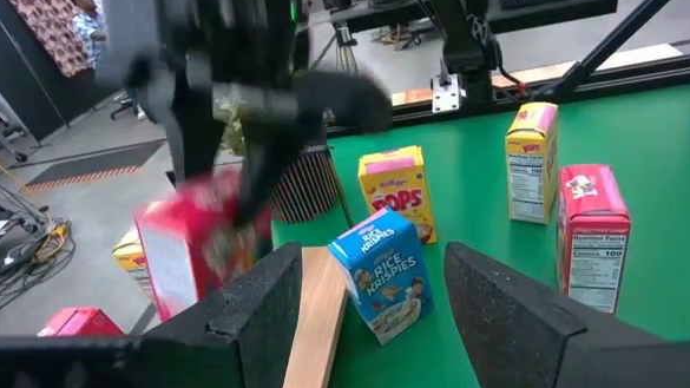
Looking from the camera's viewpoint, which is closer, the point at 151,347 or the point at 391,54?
the point at 151,347

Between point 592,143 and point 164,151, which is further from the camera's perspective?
point 164,151

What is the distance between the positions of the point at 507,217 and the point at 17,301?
9.074 feet

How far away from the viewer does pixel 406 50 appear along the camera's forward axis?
13.025 feet

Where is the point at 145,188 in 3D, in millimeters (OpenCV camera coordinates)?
(-1538, -45, 2908)

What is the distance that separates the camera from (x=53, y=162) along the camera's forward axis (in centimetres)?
403.5

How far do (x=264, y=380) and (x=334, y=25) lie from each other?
1.228 m

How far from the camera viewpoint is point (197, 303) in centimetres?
6.9

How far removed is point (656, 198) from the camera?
444mm

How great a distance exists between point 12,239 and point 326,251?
3434 millimetres

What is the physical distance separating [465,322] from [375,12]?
1.158 m

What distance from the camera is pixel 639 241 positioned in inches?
15.96

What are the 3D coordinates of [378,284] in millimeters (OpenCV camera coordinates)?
(30, 83, 350)

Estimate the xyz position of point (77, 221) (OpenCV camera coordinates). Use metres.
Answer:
(-2.003, 0.203, 2.801)

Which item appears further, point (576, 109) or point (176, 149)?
point (576, 109)

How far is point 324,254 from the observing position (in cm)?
45.3

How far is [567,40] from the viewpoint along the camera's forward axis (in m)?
2.826

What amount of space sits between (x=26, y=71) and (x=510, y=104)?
226.07 inches

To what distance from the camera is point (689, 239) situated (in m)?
0.391

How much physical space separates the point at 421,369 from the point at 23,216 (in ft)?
12.033

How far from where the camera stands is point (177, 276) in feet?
0.663

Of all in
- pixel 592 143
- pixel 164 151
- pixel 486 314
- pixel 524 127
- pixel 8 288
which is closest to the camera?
pixel 486 314

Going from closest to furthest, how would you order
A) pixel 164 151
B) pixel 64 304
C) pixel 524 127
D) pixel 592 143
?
pixel 524 127 → pixel 592 143 → pixel 64 304 → pixel 164 151
